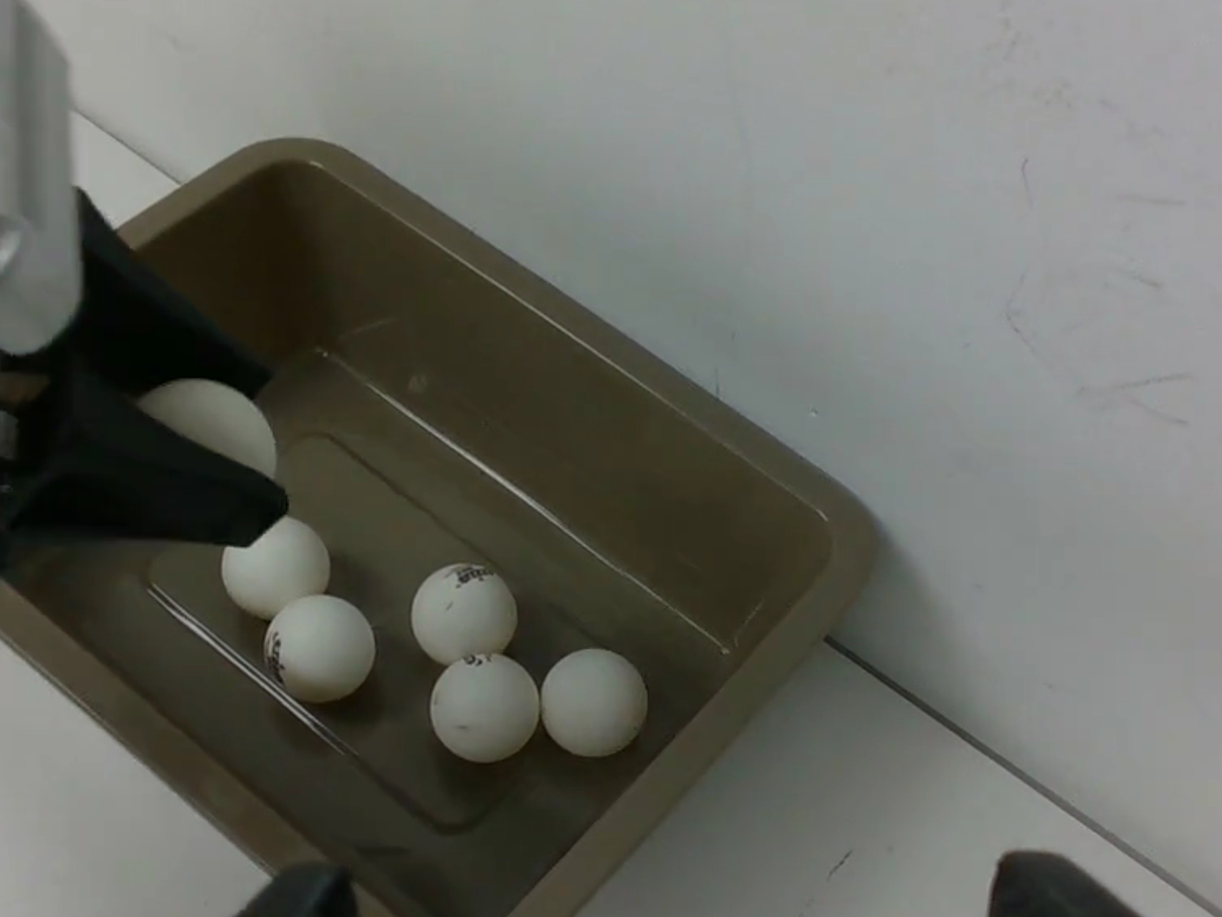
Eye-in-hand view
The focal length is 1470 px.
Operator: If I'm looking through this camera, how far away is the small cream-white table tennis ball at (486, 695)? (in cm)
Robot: approximately 52.4 cm
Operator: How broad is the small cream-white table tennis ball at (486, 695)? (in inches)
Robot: approximately 1.5 in
